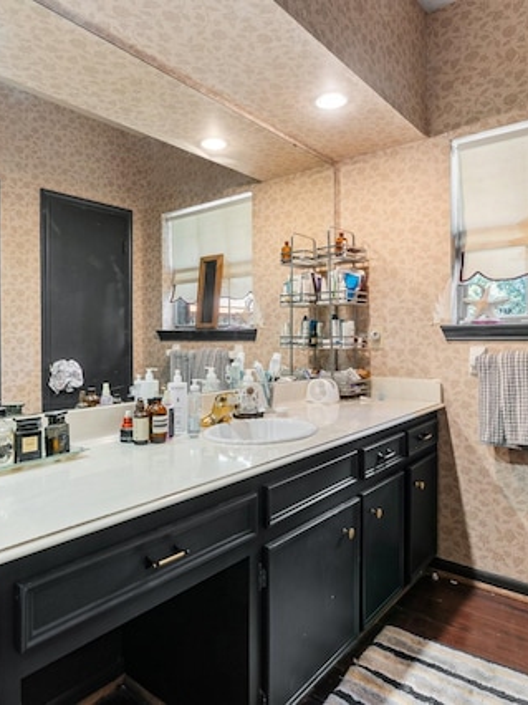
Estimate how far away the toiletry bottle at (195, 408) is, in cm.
176.5
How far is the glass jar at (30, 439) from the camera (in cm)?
133.5
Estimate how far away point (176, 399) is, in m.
1.724
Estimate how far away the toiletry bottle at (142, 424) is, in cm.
157.9
